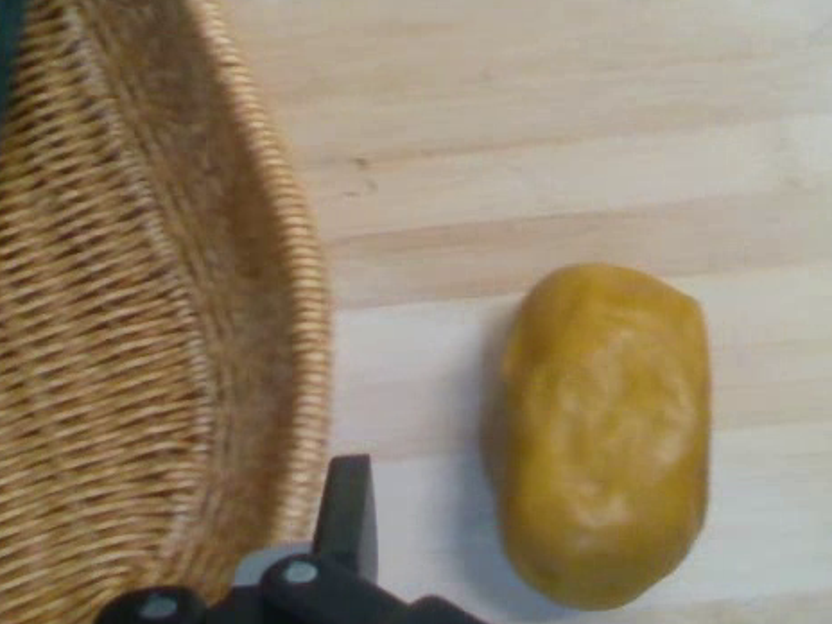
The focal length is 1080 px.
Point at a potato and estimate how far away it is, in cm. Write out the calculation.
Location: (605, 431)
Endpoints: (597, 264), (597, 610)
Size in the image = 610 - 264 = 346 px
Real size: about 9.3 cm
Depth = focal length * real size / size in the image = 1080 * 9.3 / 346 = 29.0 cm
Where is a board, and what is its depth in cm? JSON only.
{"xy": [641, 99], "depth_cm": 35.0}
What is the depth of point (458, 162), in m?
0.347
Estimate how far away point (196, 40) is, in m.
0.288
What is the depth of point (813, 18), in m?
0.353
